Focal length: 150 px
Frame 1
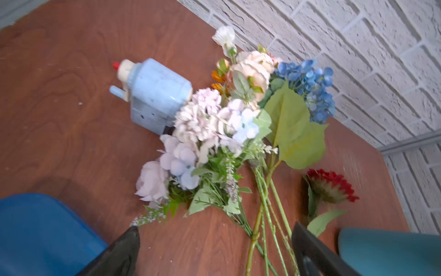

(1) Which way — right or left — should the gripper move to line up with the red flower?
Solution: right
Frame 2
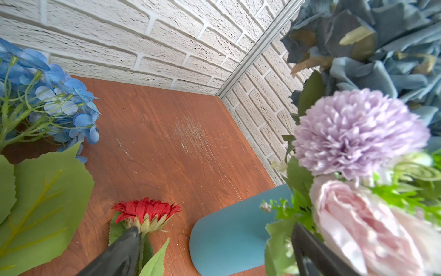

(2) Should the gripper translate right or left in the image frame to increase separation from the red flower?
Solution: right
